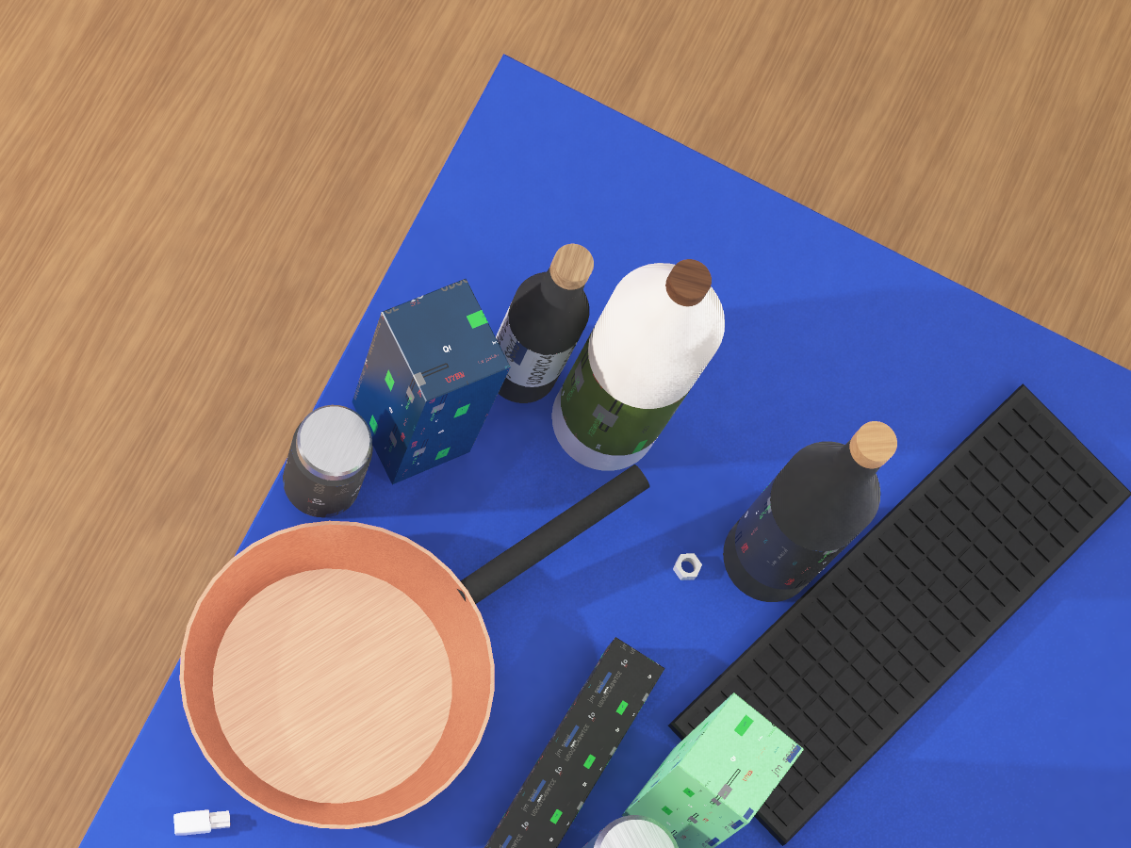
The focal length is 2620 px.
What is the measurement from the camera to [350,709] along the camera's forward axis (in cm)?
202.6

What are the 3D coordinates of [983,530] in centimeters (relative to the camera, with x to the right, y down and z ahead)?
(34.5, 8.7, 216.2)

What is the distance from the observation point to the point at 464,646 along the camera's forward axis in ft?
6.690

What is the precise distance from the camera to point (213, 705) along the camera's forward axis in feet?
6.578

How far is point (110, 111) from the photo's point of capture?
290.8cm

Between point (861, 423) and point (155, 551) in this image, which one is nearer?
point (861, 423)

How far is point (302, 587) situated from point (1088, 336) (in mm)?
1303

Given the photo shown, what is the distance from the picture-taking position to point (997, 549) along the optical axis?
215.8 centimetres

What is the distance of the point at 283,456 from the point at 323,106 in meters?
0.420

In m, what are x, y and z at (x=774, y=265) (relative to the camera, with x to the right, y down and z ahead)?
(0.177, -0.135, 2.220)

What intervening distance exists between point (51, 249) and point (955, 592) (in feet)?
3.841

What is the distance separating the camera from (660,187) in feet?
7.296

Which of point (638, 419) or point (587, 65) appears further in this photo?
point (587, 65)

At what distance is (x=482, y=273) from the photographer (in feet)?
7.113

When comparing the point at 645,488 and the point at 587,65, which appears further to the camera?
the point at 587,65

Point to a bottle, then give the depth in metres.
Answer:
(545, 324), 1.993 metres

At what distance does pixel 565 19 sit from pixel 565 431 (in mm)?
1059

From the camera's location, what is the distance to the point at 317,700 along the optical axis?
202.3cm
